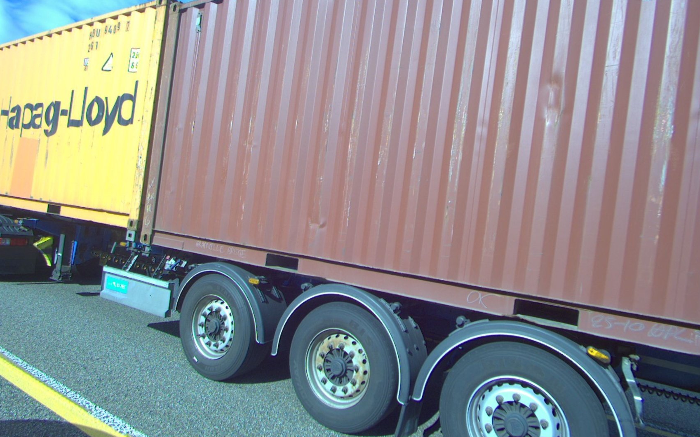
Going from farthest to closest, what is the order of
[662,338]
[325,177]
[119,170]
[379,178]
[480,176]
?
[119,170]
[325,177]
[379,178]
[480,176]
[662,338]

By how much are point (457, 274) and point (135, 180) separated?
149 inches

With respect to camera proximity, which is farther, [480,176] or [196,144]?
[196,144]

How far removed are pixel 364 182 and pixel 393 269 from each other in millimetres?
676

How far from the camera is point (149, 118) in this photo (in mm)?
4543

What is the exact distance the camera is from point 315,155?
3.42 m

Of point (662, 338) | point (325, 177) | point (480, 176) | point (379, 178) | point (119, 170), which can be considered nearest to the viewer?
point (662, 338)

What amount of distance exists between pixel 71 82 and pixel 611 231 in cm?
641

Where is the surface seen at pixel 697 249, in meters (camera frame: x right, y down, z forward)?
(1.82, 0.16, 2.16)

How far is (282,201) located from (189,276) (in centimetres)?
217

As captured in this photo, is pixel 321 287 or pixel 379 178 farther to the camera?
pixel 321 287

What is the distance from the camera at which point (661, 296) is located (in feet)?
7.16

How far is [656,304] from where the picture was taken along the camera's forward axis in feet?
7.20

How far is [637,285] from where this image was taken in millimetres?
2261

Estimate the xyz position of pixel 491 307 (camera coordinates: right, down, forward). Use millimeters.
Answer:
(911, 555, 2613)

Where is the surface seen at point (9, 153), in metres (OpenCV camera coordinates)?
(-5.31, -0.98, 6.30)

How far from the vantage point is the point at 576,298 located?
8.28 ft

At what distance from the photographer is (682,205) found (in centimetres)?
218

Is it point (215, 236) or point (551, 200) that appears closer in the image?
point (551, 200)

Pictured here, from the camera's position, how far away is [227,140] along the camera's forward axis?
3.95m

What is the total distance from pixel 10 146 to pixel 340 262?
6.28m

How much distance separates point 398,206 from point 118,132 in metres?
3.77

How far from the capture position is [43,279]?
24.0ft
